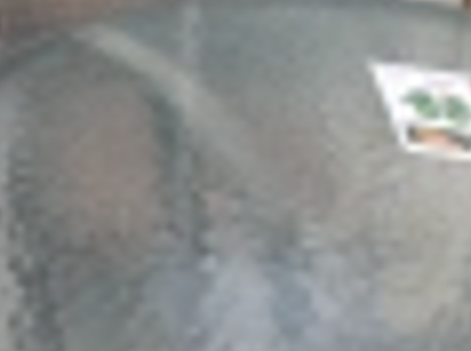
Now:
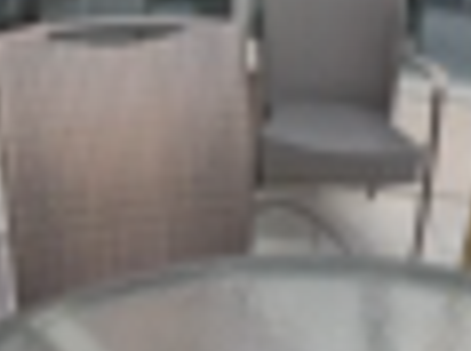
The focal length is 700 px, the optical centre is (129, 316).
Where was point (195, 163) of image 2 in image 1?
out of view
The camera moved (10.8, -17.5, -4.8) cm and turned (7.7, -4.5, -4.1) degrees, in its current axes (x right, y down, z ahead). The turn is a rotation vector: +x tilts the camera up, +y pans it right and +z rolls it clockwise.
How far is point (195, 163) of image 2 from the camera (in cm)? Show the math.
Match in image 1: out of view, so can't triangulate
Depth ≈ 133.0 cm
